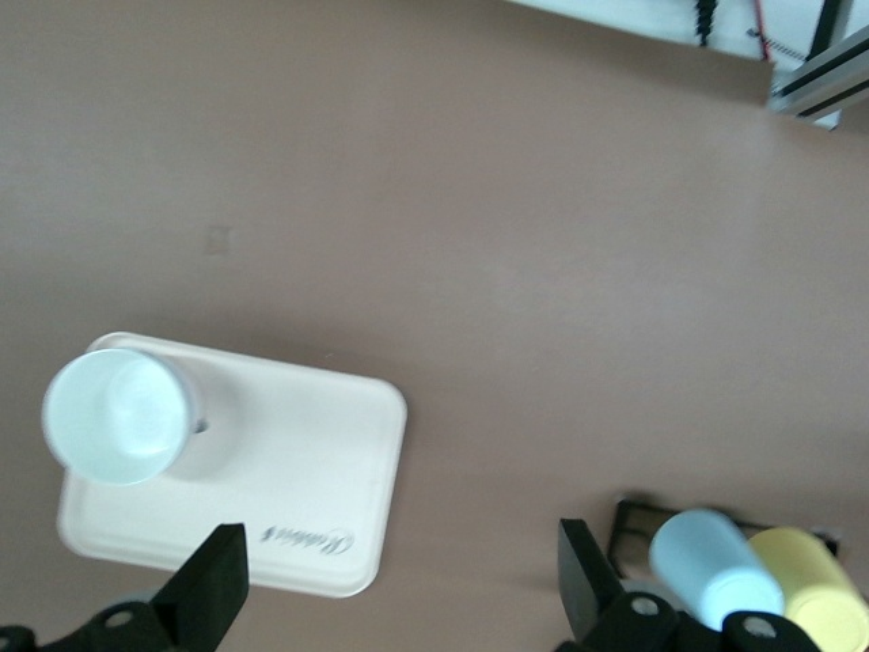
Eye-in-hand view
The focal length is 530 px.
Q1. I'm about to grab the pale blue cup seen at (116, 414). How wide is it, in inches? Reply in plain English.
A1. Side to side, the width of the pale blue cup seen at (116, 414) is about 4.9 inches.

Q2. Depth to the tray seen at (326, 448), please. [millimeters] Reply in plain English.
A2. The camera is separated from the tray seen at (326, 448) by 518 millimeters.

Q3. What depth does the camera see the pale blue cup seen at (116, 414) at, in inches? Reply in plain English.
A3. The distance from the camera to the pale blue cup seen at (116, 414) is 19.4 inches.

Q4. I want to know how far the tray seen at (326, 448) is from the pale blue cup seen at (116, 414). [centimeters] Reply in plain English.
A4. From the tray seen at (326, 448) to the pale blue cup seen at (116, 414) it is 20.0 centimeters.

